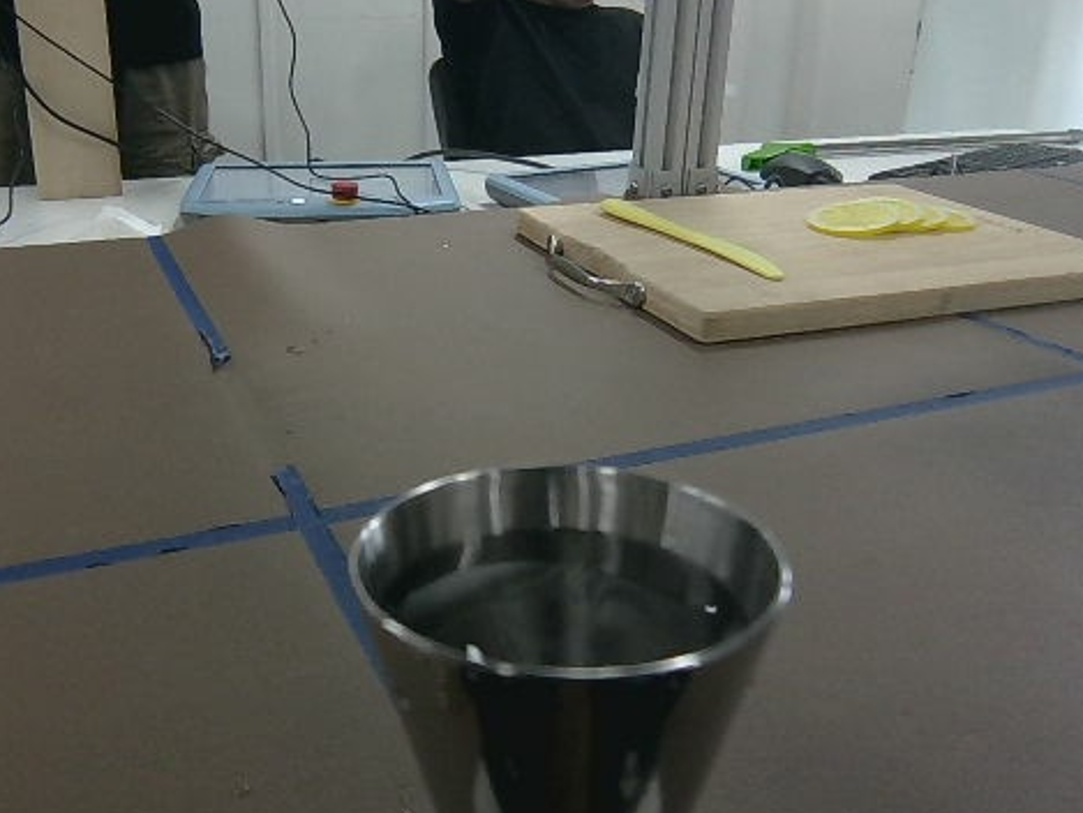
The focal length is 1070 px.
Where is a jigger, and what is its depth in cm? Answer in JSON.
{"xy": [571, 617], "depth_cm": 18.7}
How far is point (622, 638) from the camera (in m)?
0.183
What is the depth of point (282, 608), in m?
0.326
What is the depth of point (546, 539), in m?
0.194
